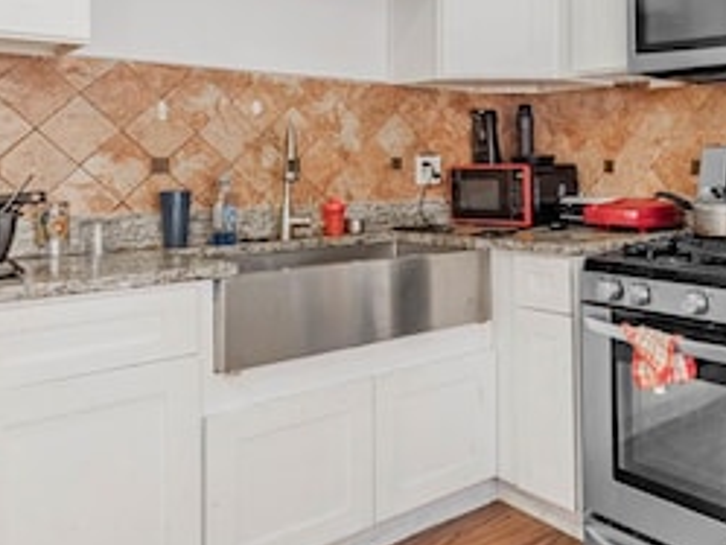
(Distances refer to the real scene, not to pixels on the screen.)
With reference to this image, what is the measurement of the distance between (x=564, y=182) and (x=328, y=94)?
922mm

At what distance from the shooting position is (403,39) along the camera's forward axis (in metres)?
2.93

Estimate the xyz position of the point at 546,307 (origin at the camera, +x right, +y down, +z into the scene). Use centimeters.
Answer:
(57, 11, 238)

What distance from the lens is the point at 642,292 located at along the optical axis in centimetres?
196

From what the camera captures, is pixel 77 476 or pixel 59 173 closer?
pixel 77 476

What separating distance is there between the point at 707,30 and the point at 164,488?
6.04ft

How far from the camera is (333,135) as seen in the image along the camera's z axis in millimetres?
2932

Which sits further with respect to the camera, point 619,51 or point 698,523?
point 619,51

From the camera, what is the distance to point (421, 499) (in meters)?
2.50

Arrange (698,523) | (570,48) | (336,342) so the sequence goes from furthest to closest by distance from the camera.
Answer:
(570,48)
(336,342)
(698,523)

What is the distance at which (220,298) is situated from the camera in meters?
2.12

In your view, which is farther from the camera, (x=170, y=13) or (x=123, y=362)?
(x=170, y=13)

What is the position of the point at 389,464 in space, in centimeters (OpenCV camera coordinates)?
(11, 55, 243)

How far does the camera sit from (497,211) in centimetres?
287

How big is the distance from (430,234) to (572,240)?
1.95 ft

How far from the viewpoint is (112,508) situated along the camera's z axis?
2.05 m

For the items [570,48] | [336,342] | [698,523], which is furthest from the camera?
[570,48]

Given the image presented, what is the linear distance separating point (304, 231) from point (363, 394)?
0.72m

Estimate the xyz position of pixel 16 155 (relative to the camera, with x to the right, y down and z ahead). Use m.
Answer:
(-0.88, -0.33, 2.43)

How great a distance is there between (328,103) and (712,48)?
140 centimetres

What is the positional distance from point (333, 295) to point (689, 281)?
95 cm

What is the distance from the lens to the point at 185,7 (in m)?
2.64

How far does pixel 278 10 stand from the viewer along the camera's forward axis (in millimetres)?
2797
